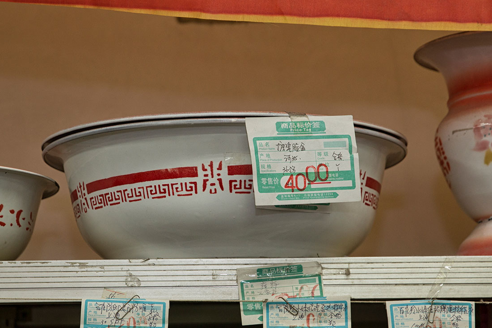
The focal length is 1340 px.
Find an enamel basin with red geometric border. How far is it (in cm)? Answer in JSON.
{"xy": [201, 189], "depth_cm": 135.1}
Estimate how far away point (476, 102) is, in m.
1.47
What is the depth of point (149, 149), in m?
1.37
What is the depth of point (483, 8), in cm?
139.0
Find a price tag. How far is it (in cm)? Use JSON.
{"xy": [303, 160], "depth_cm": 133.8}
